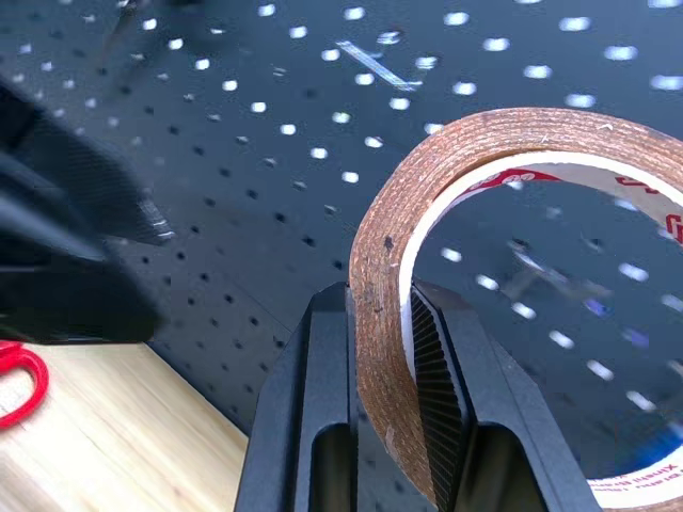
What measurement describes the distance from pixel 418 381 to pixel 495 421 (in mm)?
30

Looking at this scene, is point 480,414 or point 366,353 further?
point 366,353

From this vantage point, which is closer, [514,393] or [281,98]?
[514,393]

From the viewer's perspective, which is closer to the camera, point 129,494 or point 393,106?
point 393,106

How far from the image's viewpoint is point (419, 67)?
7.34 inches

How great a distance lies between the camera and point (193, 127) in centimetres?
24.8

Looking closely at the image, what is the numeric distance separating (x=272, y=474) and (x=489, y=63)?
0.18 metres

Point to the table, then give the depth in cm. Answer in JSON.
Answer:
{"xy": [97, 449], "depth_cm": 25.4}

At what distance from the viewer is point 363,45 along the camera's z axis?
19.5 centimetres

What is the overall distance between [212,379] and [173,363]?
0.04 m

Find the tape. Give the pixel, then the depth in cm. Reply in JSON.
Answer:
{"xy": [512, 245], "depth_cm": 18.5}

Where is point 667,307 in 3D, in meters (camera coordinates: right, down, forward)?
(0.136, 0.021, 0.170)

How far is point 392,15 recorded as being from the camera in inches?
7.39

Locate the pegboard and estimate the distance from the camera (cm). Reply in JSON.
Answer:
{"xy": [268, 128], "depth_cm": 22.5}

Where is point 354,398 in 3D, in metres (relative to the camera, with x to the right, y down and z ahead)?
(0.003, 0.022, 0.063)

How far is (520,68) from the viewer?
172 millimetres

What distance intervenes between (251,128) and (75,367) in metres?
0.21

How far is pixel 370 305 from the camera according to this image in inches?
4.03

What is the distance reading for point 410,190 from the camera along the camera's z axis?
0.11 meters

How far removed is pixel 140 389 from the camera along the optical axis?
0.30m
